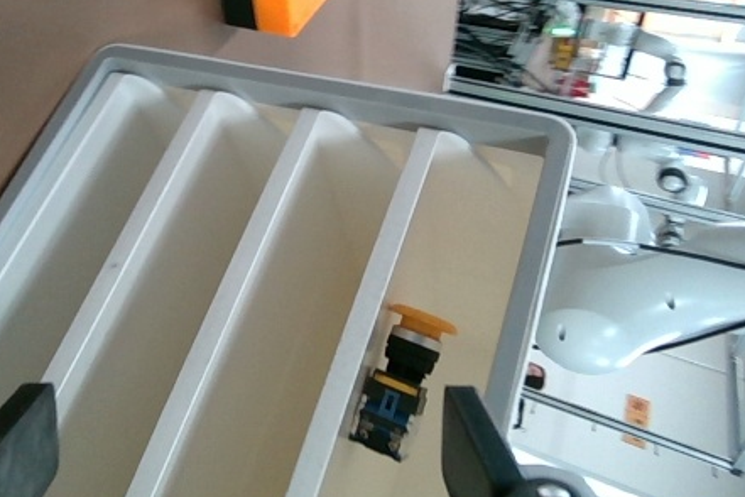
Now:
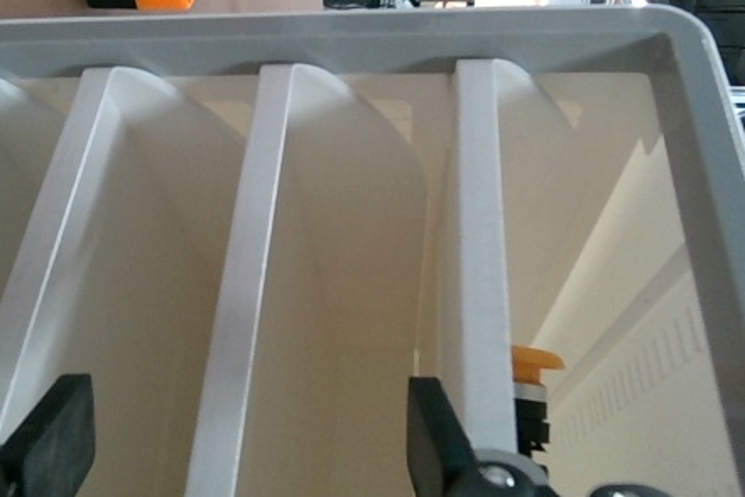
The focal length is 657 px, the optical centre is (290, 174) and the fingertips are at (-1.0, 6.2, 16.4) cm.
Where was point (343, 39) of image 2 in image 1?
[354, 102]
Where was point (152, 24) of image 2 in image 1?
[246, 69]
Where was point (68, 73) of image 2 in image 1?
[192, 88]
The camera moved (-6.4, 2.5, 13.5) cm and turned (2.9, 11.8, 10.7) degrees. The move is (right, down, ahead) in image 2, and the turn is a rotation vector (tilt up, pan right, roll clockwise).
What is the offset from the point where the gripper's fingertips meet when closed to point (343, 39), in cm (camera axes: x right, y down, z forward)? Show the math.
Same point in image 1: (354, 102)
Lens distortion: small
With the camera's turn undone = (354, 102) rotated by (-2.9, -11.8, -10.7) degrees = (208, 137)
Shift in x = 208 - 343 = -135 px
Pixels from centre = 208 - 290 = -82 px
Depth = (focal length · move right - pixels from centre · move ahead) / shift = (657 · (-6.4) - (-82) · 13.5) / (-135) = (-4204.8 - (-1107)) / (-135) = -3097.8 / (-135) = 22.9 cm
Right of the camera = (x - centre x) · depth / focal length = (343 - 290) · 22.9 / 657 = 1.8 cm
Down from the camera = (y - centre y) · depth / focal length = (39 - 174) · 22.9 / 657 = -4.7 cm
Offset = (right, down, depth) - fingertips = (1.8, -4.7, 22.9) - (-1.0, 6.2, 16.4) = (2.8, -10.9, 6.5) cm
Would the fingertips close on that exact spot? no
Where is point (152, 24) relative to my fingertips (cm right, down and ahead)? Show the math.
Same point in image 1: (246, 69)
Lens distortion: small
With the camera's turn undone = (246, 69) rotated by (-2.9, -11.8, -10.7) degrees = (91, 123)
Shift in y = 123 - 24 = 99 px
Pixels from centre = 123 - 174 = -51 px
Depth = (focal length · move down - pixels from centre · move ahead) / shift = (657 · 2.5 - (-51) · 13.5) / 99 = (1642.5 - (-688.5)) / 99 = 2331 / 99 = 23.5 cm
Right of the camera = (x - centre x) · depth / focal length = (152 - 290) · 23.5 / 657 = -4.9 cm
Down from the camera = (y - centre y) · depth / focal length = (24 - 174) · 23.5 / 657 = -5.4 cm
Offset = (right, down, depth) - fingertips = (-4.9, -5.4, 23.5) - (-1.0, 6.2, 16.4) = (-3.9, -11.6, 7.1) cm
Would the fingertips close on that exact spot? no
